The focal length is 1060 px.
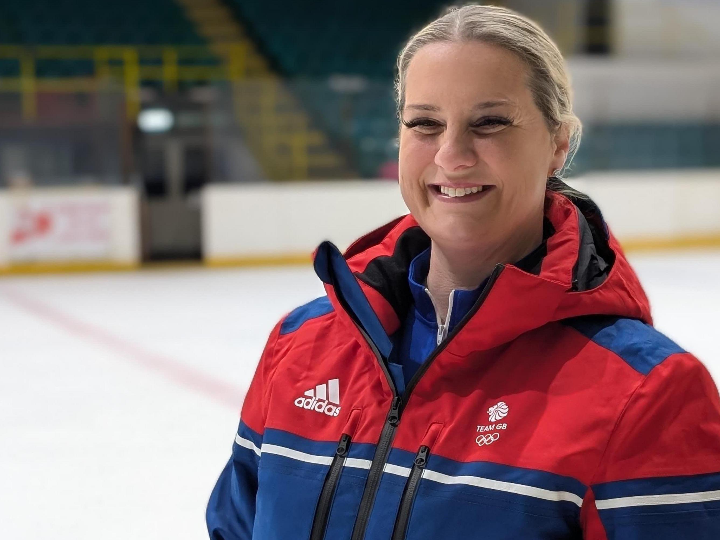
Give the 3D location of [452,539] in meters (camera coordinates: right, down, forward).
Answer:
(0.10, 0.29, 1.17)

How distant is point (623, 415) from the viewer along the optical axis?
1.11 metres

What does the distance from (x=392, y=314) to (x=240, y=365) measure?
4.07m

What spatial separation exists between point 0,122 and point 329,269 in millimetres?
10876

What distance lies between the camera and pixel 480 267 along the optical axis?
136 cm

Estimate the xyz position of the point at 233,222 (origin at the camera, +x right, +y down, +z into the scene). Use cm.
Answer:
(-143, -54, 1183)

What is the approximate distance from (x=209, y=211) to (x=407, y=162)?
418 inches

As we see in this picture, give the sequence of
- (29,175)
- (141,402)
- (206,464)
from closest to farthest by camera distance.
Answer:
(206,464) < (141,402) < (29,175)

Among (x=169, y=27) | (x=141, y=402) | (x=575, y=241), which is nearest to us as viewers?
(x=575, y=241)

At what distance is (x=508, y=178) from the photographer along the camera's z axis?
1.28 metres

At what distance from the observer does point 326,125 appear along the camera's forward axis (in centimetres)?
1198

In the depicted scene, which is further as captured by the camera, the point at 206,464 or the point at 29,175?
the point at 29,175

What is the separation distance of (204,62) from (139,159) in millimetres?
3499

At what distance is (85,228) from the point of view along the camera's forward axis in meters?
11.5

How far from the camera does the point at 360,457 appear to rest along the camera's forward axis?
49.1 inches

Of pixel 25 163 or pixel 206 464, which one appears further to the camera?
pixel 25 163

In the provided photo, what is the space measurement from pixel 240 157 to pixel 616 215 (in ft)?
14.4

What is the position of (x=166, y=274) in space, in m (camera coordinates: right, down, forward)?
(-2.03, 0.04, 11.02)

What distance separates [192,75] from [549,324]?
13636 mm

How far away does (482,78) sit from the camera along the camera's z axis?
4.08ft

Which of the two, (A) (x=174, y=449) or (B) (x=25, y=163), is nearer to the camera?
(A) (x=174, y=449)

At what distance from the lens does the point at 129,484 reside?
326cm

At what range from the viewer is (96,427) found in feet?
13.3
